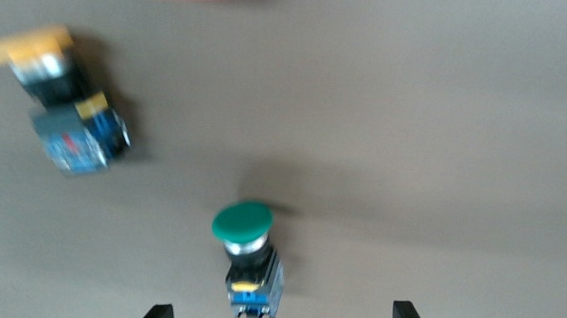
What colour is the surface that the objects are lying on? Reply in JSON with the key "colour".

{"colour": "grey"}

What's the approach distance from the fingertips to the yellow-capped button at pixel (63, 99), in centimetres?

5.2 centimeters.

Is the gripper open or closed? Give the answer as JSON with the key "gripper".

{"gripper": "open"}

Must the end effector translate rightward to align with the yellow-capped button at pixel (63, 99)?

No.

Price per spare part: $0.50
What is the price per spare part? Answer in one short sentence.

The price per spare part is $0.50.

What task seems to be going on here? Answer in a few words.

Picking up push buttons

